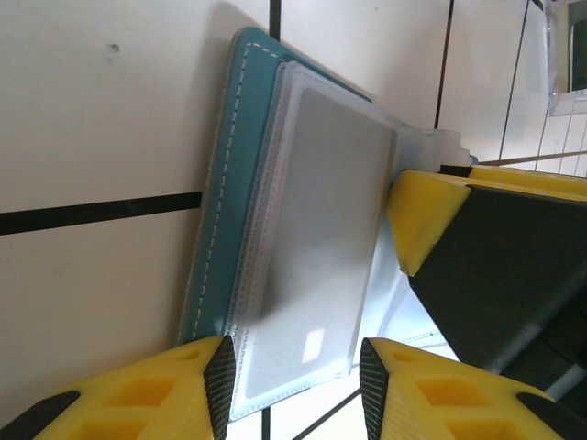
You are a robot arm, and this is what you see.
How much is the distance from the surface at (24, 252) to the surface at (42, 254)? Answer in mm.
3 mm
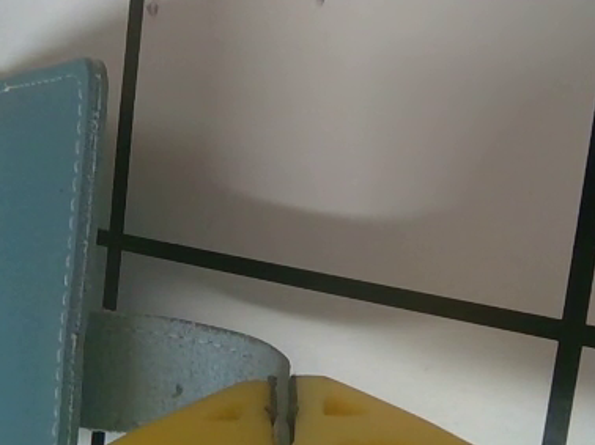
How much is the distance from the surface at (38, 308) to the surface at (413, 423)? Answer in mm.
61 mm
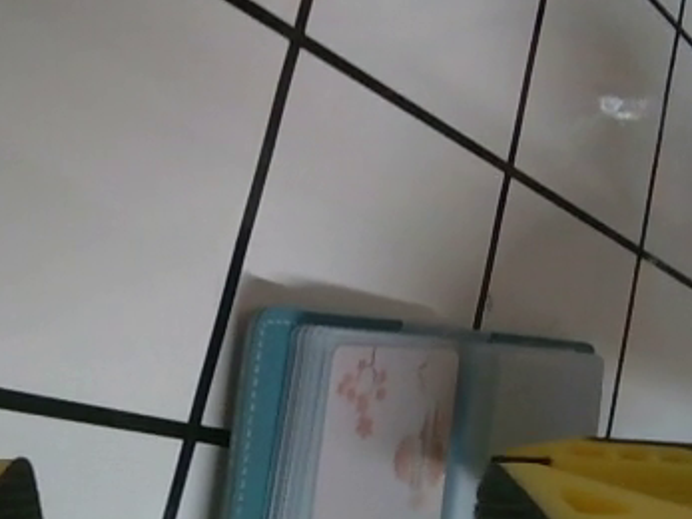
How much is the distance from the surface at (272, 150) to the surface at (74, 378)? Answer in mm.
72 mm
